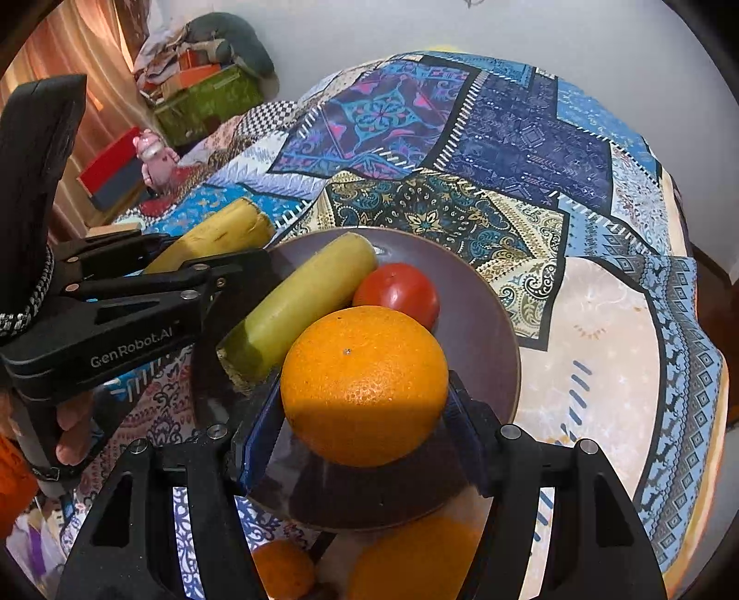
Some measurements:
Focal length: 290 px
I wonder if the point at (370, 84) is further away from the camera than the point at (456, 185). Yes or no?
Yes.
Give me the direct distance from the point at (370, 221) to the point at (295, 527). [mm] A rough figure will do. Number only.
224
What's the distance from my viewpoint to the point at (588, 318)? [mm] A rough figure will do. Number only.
146
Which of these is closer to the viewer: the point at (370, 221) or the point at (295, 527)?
point at (295, 527)
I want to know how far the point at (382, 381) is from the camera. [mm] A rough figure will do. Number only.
85
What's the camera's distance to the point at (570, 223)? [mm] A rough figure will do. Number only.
213
